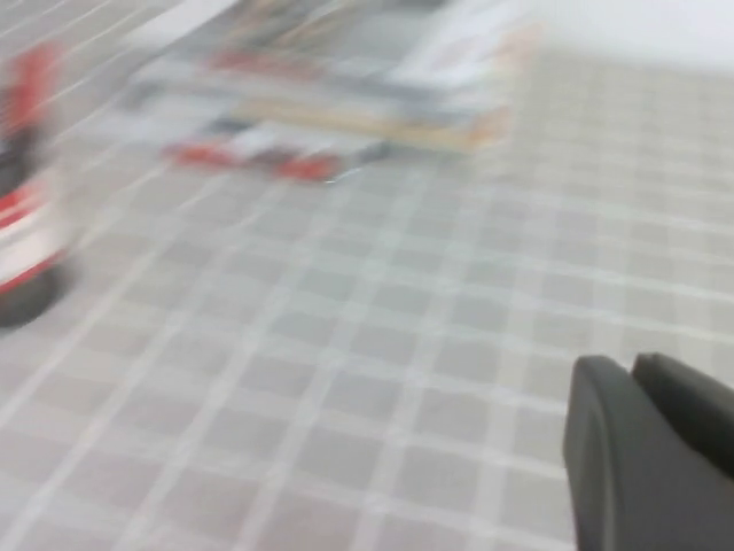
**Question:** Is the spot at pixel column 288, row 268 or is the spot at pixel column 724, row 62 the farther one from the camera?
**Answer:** spot at pixel column 724, row 62

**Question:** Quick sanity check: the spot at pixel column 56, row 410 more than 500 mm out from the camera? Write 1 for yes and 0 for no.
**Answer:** 0

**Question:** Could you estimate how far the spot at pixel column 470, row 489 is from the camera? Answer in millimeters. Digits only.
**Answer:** 312

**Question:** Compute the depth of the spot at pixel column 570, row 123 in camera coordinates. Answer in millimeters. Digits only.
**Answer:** 583

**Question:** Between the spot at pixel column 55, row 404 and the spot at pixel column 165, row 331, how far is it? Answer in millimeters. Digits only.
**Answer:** 69

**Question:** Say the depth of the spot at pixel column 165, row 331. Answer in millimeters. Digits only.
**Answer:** 390

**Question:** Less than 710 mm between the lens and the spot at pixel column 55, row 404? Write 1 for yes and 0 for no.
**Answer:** 1

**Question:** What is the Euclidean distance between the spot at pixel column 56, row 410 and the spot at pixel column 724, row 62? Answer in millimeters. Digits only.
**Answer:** 659

